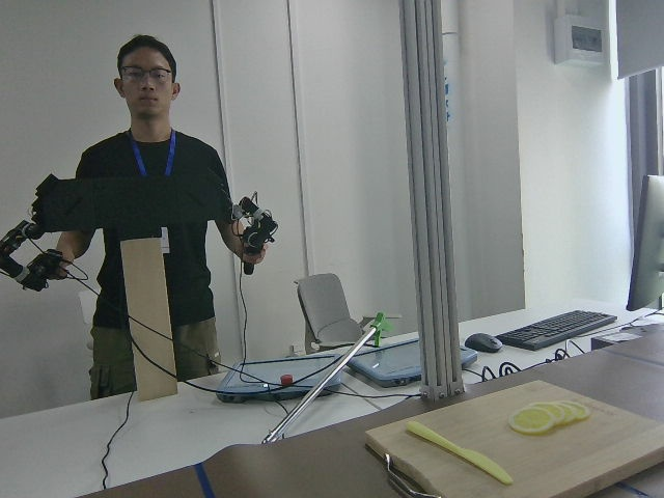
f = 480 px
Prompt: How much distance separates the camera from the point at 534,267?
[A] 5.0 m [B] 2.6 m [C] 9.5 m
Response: B

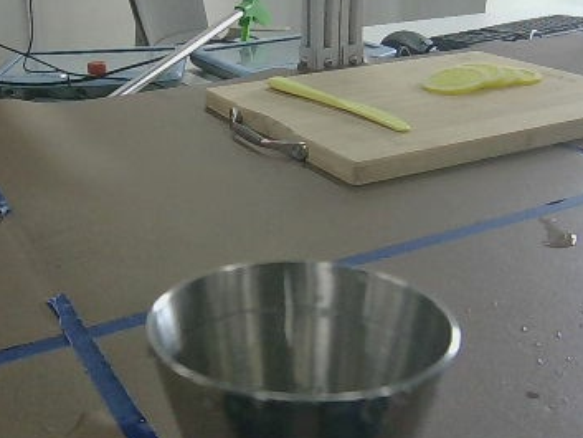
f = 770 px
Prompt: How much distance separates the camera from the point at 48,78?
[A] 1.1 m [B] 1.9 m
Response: A

